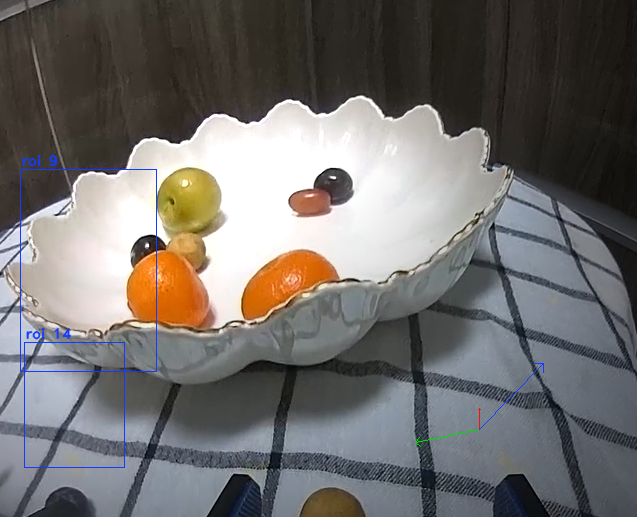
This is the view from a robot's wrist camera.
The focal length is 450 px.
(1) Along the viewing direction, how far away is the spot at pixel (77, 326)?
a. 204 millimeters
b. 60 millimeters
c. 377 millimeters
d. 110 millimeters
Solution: a
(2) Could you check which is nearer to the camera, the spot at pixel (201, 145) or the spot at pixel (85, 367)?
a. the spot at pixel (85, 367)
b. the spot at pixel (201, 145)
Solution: a
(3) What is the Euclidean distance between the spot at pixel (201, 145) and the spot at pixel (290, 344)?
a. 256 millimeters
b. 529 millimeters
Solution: a
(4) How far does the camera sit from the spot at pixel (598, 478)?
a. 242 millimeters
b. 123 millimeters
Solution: b
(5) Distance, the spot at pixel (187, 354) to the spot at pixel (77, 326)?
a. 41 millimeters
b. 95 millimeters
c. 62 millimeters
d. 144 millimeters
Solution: b
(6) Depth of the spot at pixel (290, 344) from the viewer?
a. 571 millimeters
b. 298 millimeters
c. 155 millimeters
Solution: c
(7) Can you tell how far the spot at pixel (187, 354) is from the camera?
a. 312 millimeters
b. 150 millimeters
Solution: b
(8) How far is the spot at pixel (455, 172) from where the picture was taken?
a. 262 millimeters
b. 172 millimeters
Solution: a
